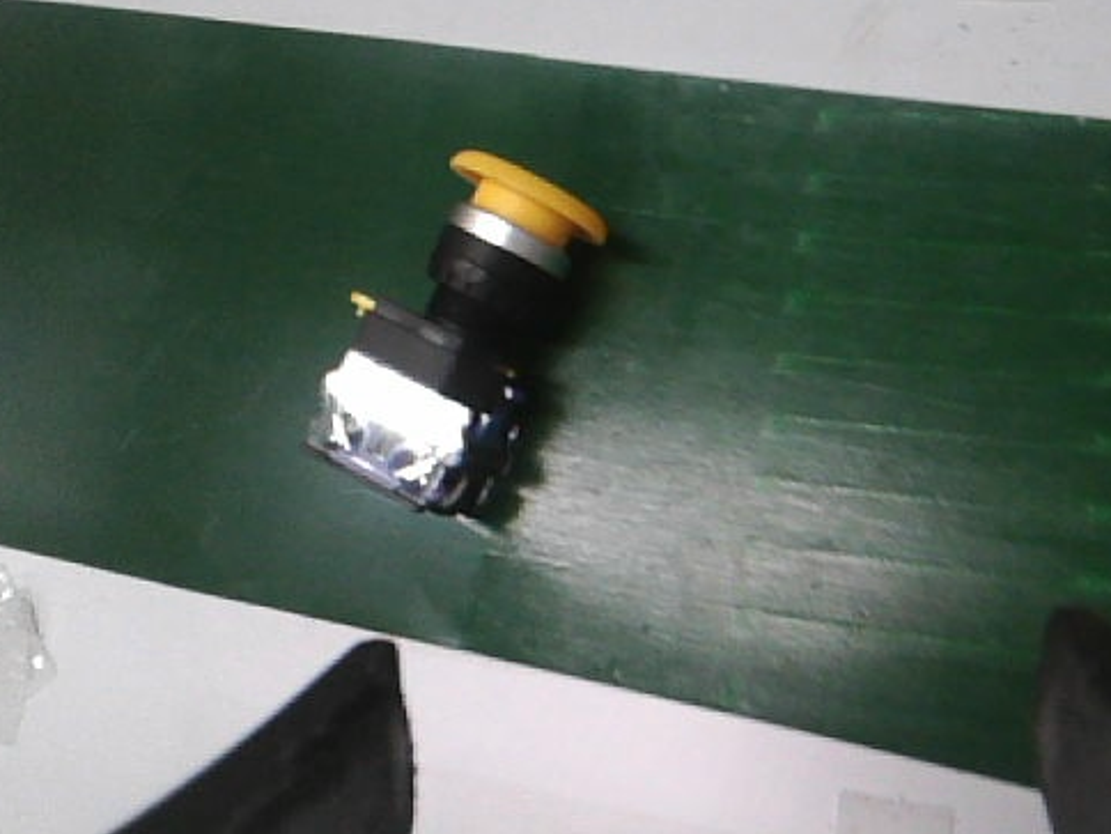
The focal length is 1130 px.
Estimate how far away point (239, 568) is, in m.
0.278
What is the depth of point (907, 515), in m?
0.254
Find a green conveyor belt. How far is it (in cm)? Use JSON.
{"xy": [914, 377], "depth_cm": 26.1}
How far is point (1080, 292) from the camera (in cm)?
25.8
